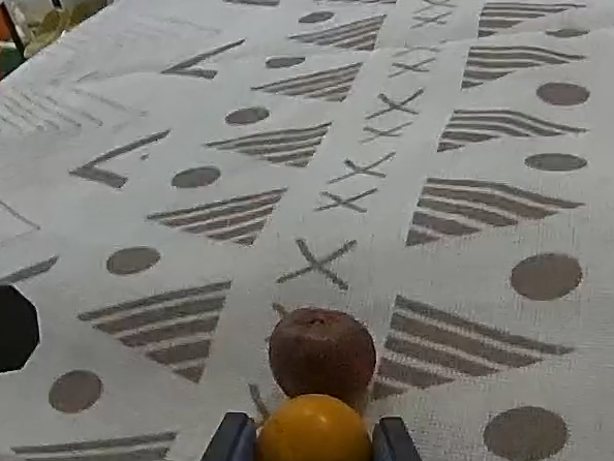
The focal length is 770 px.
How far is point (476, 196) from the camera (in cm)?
22.5
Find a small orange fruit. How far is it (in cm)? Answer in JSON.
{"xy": [312, 453], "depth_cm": 13.4}
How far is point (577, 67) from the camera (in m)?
0.269
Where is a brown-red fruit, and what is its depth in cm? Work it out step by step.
Pixel: (323, 352)
Opposite edges: (268, 345), (377, 366)
Size in pixels = sqrt((377 - 268)^2 + (366 - 345)^2) = 111 px
Real size: about 2.6 cm
Depth = focal length * real size / size in pixels = 770 * 2.6 / 111 = 18.0 cm
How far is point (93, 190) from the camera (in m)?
0.292
